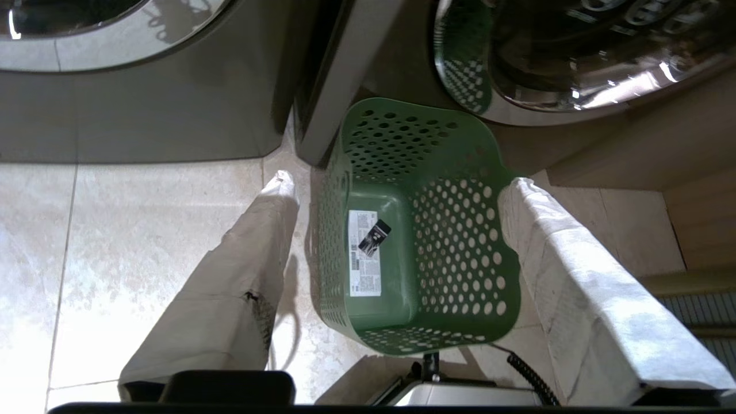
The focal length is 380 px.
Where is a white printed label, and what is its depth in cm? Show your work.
Location: (364, 265)
Edges: (362, 210), (365, 296)
Size in pixels = √((365 − 362)² + (296 − 210)²) = 86 px
Real size ≈ 18.8 cm
Distance from the camera = focal length × real size ÷ size in pixels = 380 × 18.8 ÷ 86 = 83.1 cm
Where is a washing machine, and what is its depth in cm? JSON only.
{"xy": [535, 64], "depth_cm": 52.8}
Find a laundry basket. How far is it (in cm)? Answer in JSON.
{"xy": [417, 174], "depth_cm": 80.2}
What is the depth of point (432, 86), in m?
0.555
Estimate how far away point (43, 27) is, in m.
0.407
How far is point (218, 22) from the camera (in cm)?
42.3
